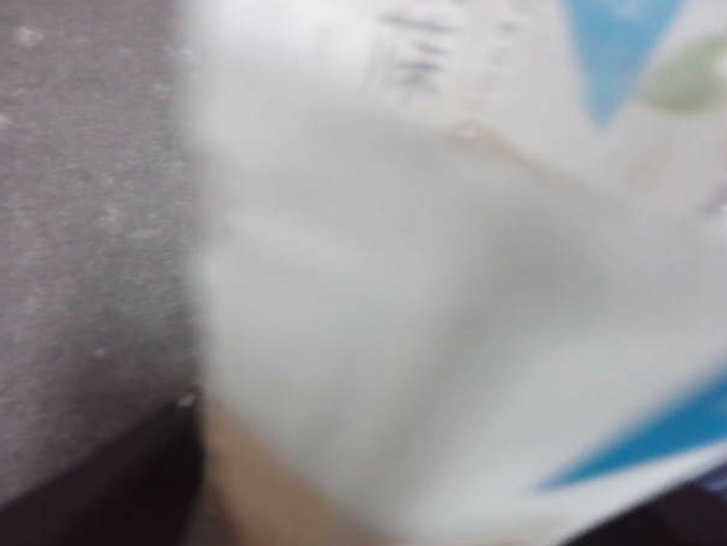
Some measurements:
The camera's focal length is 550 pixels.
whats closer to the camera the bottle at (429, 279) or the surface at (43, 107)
The bottle at (429, 279).
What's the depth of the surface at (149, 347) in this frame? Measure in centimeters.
~20.1 cm.
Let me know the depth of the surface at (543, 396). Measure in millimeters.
~123 mm.
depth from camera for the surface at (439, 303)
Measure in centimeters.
~16.7 cm.
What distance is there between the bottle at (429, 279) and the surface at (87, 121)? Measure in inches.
~7.7 in.
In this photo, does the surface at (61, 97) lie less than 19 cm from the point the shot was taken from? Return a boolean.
False
